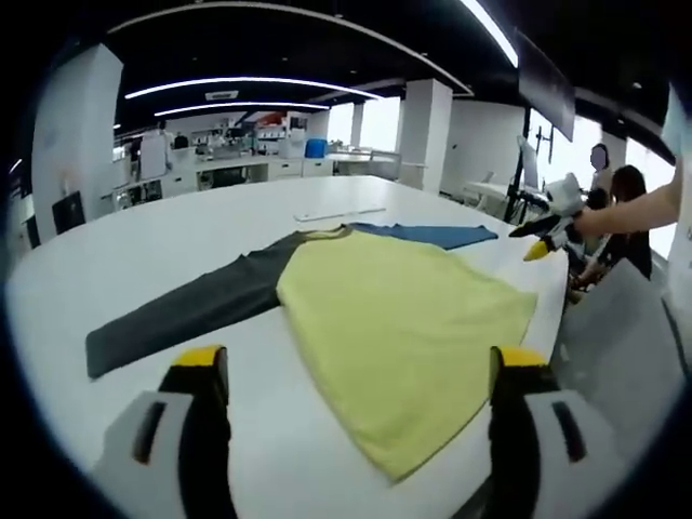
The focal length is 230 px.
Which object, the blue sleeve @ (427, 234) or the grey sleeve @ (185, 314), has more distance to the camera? the blue sleeve
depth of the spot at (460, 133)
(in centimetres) 466.3 cm
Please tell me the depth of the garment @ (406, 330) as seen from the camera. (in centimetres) 25.6 cm
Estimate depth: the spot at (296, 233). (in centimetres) 47.1 cm
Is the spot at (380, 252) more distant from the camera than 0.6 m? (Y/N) N
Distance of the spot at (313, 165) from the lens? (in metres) 2.503 m
